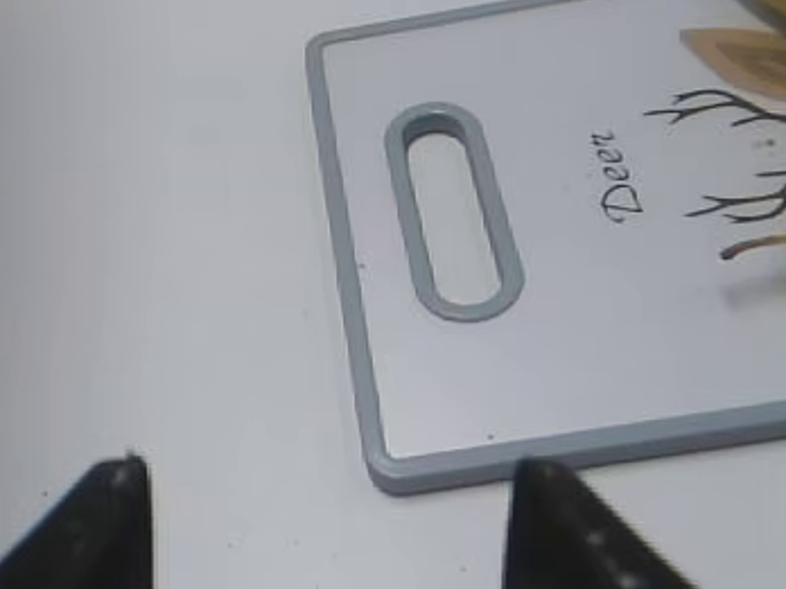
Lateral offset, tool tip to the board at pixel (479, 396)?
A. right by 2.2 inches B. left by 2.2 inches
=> A
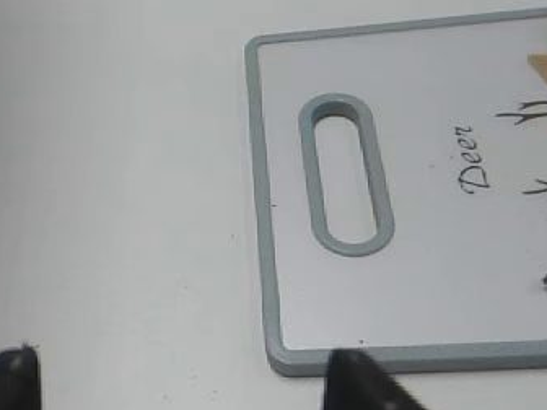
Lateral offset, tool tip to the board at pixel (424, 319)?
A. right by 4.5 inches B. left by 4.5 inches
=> A
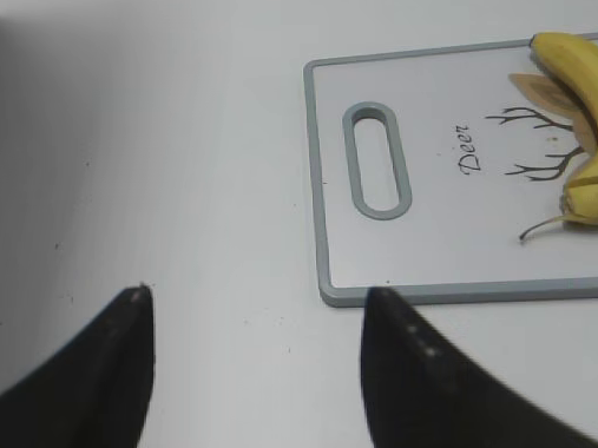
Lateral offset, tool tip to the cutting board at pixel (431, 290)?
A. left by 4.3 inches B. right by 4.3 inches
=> B
